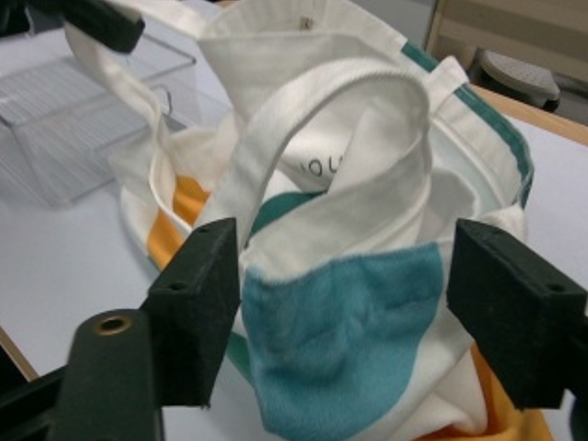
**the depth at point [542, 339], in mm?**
67

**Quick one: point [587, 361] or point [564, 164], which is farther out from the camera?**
point [564, 164]

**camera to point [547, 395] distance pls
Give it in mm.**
69

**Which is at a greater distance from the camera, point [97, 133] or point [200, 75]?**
point [200, 75]

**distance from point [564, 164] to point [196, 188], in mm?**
359

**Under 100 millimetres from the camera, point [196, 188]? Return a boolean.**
False

